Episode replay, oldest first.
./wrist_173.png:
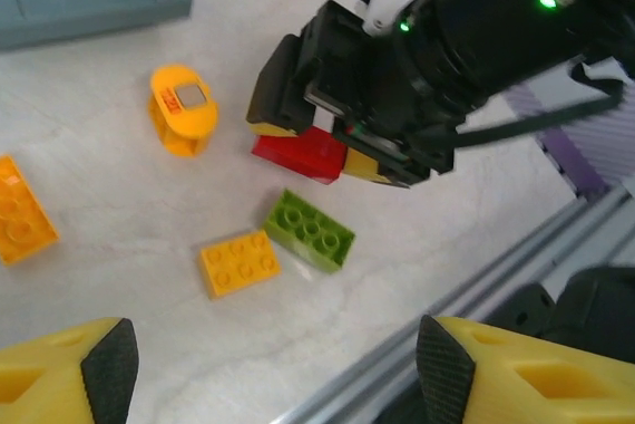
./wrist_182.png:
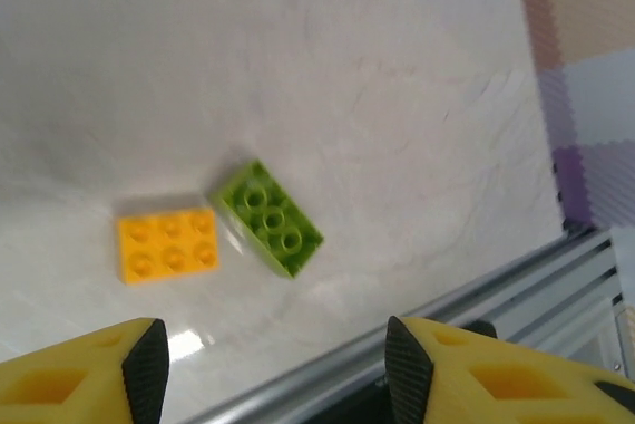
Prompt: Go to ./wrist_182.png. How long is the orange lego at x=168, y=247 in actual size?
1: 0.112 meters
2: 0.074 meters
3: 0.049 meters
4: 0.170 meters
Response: 3

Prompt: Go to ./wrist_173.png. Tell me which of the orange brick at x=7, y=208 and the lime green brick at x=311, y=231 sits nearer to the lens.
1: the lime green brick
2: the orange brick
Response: 2

